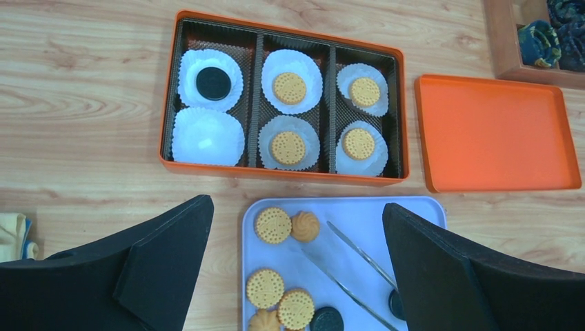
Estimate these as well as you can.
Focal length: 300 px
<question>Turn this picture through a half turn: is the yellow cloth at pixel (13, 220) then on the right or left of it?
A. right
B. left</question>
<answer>A</answer>
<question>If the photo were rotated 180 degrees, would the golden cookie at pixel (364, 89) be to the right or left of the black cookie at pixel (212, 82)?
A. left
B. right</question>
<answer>A</answer>
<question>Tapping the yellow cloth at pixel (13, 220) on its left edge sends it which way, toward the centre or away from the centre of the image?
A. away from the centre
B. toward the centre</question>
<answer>B</answer>
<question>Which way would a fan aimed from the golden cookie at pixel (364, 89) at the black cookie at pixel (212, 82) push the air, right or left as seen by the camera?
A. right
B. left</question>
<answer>B</answer>
